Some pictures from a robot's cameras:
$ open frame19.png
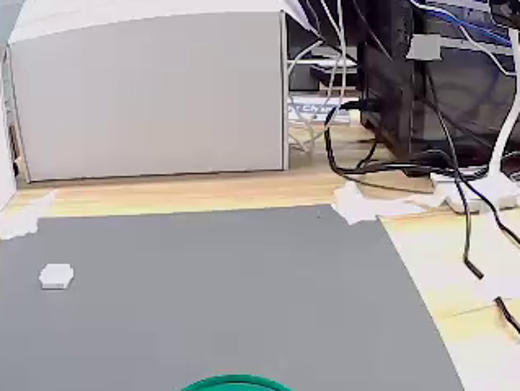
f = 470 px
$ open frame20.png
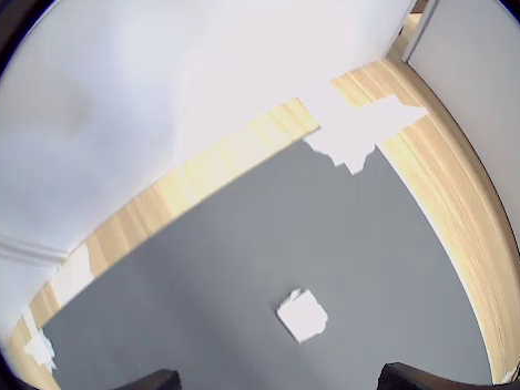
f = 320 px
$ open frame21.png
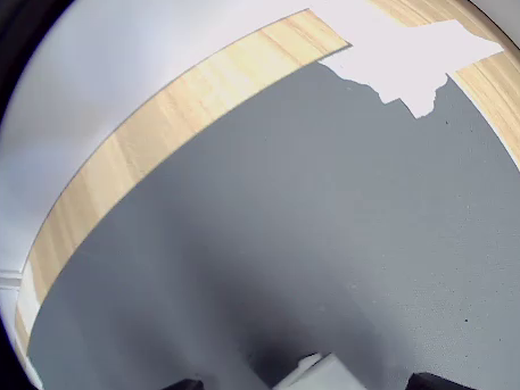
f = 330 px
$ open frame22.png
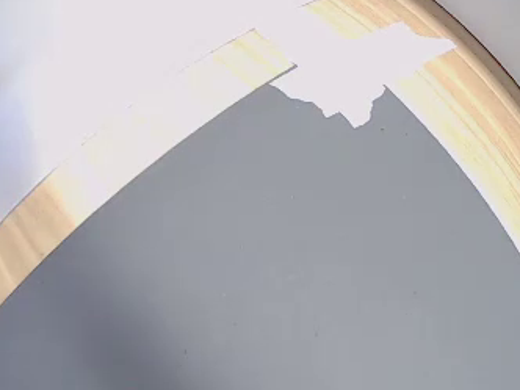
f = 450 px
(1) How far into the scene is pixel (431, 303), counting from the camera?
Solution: ~173 millimetres
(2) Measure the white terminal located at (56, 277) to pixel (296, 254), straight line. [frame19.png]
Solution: ~210 millimetres
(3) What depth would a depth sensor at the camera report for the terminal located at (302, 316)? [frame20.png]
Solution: ~191 millimetres
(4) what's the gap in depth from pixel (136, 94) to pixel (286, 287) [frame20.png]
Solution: ~66 millimetres
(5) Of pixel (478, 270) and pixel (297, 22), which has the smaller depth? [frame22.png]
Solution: pixel (478, 270)
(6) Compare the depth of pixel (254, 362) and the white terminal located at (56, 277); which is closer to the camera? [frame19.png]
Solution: pixel (254, 362)
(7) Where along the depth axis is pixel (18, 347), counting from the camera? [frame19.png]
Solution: ~279 millimetres
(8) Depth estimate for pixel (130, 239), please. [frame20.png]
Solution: ~207 millimetres
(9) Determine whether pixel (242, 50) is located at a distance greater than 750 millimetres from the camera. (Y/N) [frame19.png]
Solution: N
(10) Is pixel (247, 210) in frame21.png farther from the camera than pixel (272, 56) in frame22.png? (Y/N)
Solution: N
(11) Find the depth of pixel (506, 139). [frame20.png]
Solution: ~171 millimetres
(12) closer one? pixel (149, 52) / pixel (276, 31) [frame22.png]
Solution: pixel (149, 52)
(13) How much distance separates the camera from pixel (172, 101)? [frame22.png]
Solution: ~195 millimetres
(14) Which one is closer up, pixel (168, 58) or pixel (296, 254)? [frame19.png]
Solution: pixel (296, 254)
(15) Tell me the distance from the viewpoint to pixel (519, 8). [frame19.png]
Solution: ~367 millimetres
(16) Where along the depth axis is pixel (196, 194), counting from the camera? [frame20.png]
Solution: ~216 millimetres
